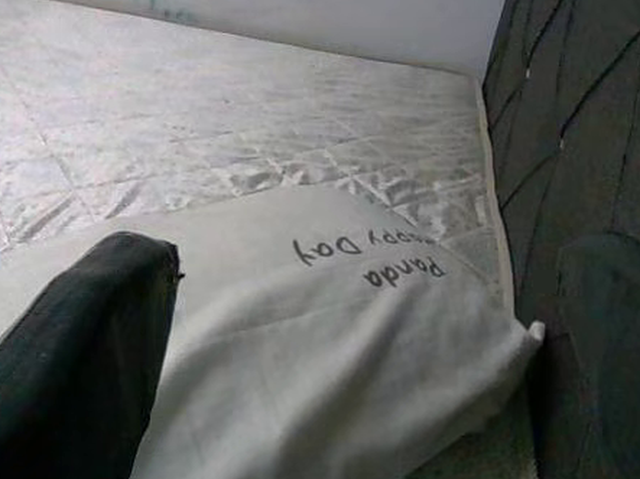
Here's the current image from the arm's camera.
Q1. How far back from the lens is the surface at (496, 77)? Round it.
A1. Approximately 109 cm.

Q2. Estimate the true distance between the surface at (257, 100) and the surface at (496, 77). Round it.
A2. Approximately 45 cm.

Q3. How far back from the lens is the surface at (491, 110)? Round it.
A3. Approximately 107 cm.

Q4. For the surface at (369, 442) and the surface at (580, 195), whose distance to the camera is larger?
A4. The surface at (580, 195).

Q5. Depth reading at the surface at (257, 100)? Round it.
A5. Approximately 106 cm.

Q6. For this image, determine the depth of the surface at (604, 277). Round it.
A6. Approximately 9 cm.

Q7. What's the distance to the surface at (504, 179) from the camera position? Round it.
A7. Approximately 84 cm.

